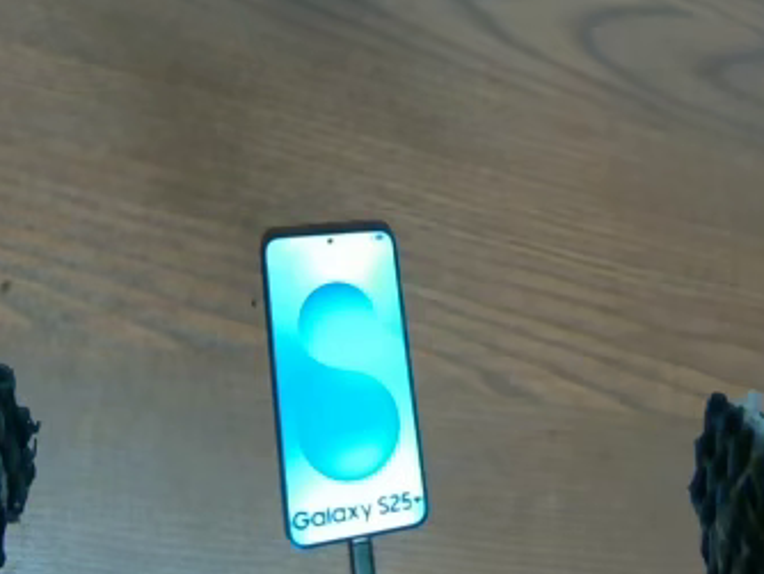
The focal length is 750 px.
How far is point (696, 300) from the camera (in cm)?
48.2
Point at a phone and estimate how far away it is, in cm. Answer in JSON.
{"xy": [351, 456], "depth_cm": 38.3}
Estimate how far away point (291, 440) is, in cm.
37.8
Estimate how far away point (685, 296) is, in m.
0.480
